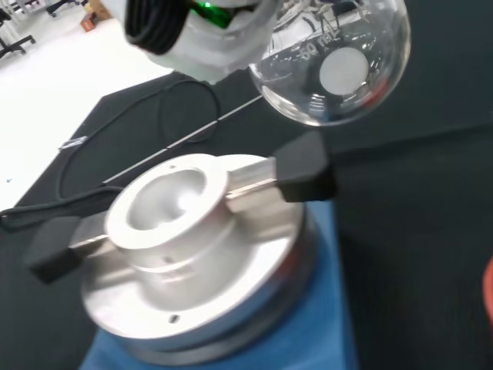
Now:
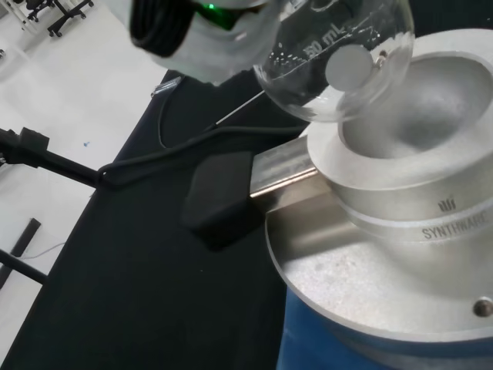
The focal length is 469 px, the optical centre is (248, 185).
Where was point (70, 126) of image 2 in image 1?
out of view
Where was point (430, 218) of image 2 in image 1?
[162, 266]
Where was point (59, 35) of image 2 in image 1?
out of view
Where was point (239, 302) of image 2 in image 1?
[88, 330]
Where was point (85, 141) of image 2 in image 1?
[8, 177]
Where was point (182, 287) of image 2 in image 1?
[48, 318]
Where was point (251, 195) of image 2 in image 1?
[69, 246]
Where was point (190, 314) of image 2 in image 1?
[50, 339]
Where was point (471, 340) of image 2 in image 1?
[163, 336]
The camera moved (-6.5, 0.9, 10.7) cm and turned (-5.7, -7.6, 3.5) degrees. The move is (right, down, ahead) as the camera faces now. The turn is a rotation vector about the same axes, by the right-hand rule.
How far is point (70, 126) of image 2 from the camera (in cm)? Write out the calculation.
Same point in image 1: out of view, so can't triangulate
Depth: about 333.8 cm
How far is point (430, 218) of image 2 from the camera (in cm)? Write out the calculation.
Same point in image 1: (162, 266)
Lens distortion: small
Corrected for the turn = (162, 266) rotated by (5.7, 7.6, -3.5) degrees = (229, 221)
Shift in x = 229 - 430 = -201 px
Pixels from centre = 229 - 248 = -19 px
Depth = (focal length * move right - pixels from centre * move ahead) / shift = (469 * (-6.5) - (-19) * 10.7) / (-201) = (-3048.5 - (-203.3)) / (-201) = -2845.2 / (-201) = 14.2 cm
